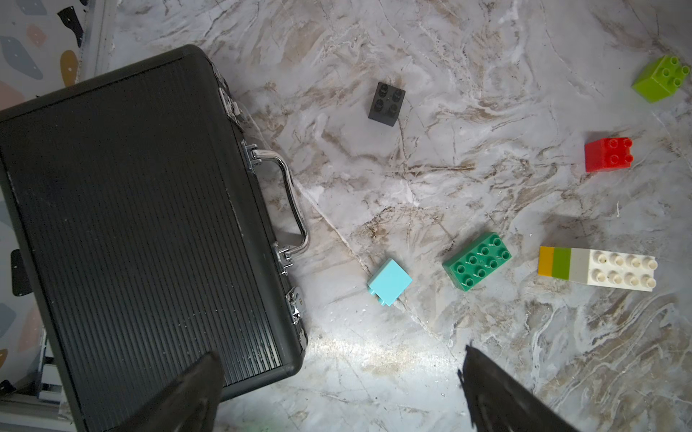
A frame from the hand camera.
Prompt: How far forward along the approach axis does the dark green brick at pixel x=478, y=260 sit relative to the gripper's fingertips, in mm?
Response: For the fingertips to be even with the dark green brick at pixel x=478, y=260, the arm must advance 158 millimetres.

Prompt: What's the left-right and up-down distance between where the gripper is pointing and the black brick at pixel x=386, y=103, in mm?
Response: Pointing the fingers straight at the black brick at pixel x=386, y=103 calls for a shift of 50 millimetres right and 79 millimetres up.

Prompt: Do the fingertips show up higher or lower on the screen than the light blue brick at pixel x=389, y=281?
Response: The fingertips are lower in the 2D image.

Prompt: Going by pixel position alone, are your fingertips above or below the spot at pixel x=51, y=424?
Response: In the image, the fingertips are above the spot at pixel x=51, y=424.

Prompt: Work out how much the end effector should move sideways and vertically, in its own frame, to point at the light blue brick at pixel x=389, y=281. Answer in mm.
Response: Aligning the claw with the light blue brick at pixel x=389, y=281 in the gripper frame takes 52 millimetres right and 84 millimetres down.

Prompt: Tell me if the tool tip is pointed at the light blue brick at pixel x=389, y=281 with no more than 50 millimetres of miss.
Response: no

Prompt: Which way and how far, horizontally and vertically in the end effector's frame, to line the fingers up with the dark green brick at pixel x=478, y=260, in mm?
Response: To line the gripper up with the dark green brick at pixel x=478, y=260 in its own frame, it should move 149 millimetres right and 64 millimetres down.

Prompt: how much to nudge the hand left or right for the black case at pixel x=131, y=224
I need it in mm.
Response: Relative to the jaws, the side-to-side position of the black case is 187 millimetres left.

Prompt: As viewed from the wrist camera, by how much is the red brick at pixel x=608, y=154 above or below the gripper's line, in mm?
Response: To bring the jaws onto the red brick at pixel x=608, y=154 vertically in the wrist view, the gripper should travel 32 millimetres up.

